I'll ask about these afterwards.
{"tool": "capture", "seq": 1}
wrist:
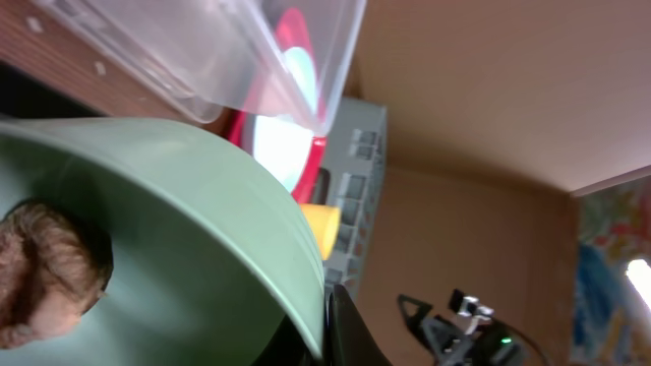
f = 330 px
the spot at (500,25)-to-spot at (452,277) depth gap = 60.0 centimetres
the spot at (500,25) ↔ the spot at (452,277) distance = 83.5 centimetres
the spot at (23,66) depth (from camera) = 14.0 centimetres
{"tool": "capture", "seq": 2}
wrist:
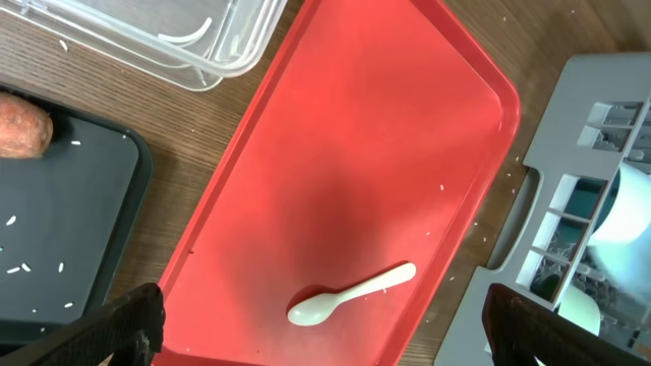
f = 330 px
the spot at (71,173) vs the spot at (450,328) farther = The spot at (450,328)
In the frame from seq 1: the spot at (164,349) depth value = 12.4 centimetres
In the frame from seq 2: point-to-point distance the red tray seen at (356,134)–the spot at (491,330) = 24.2 centimetres
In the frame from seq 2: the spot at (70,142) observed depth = 21.8 centimetres
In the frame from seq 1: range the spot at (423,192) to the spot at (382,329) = 49.7 centimetres
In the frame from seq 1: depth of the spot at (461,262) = 111.0 centimetres
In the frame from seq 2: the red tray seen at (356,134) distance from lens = 31.5 centimetres
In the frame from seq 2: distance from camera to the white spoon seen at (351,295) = 35.5 centimetres
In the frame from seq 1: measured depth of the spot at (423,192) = 118.6 centimetres
